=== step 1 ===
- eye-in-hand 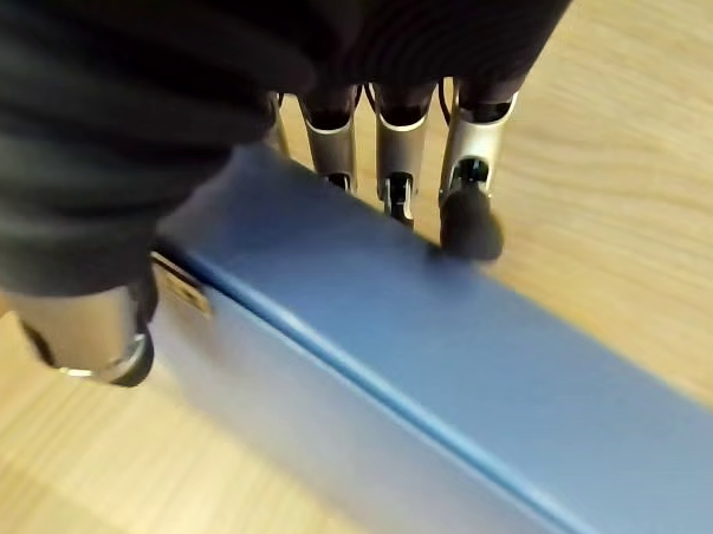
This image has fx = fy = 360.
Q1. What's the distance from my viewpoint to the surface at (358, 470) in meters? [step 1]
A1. About 0.112 m.

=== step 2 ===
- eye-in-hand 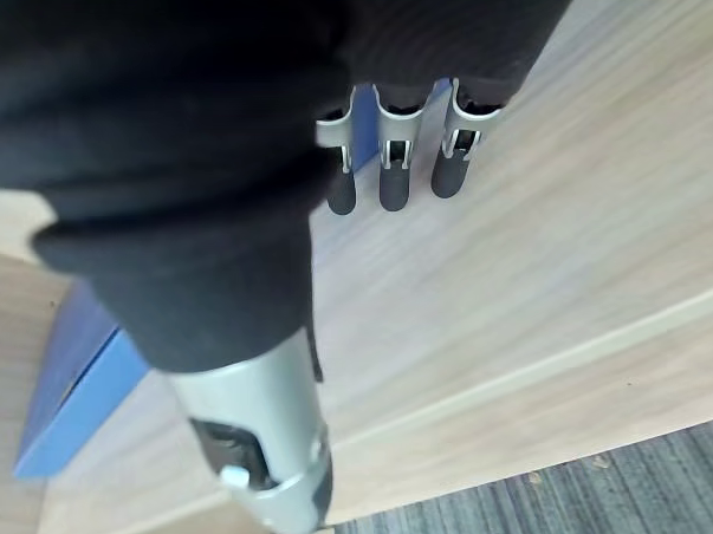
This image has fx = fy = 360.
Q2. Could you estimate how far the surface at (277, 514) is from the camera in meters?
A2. About 0.069 m.

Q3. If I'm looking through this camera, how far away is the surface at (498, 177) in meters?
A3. About 0.148 m.

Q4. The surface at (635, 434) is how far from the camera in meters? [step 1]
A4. About 0.097 m.

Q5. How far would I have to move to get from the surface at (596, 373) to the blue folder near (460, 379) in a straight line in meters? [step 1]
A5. About 0.039 m.

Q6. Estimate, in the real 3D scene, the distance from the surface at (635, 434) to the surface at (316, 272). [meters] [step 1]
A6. About 0.100 m.

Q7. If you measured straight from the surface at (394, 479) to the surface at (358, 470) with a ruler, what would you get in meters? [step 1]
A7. About 0.017 m.

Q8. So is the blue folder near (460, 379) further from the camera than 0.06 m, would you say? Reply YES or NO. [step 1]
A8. YES.

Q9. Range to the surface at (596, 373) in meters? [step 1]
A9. About 0.093 m.

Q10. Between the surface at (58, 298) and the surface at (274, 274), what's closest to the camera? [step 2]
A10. The surface at (274, 274).

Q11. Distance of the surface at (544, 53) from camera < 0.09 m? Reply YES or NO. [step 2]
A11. NO.

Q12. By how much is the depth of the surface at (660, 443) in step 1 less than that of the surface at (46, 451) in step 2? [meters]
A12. 0.234 m.

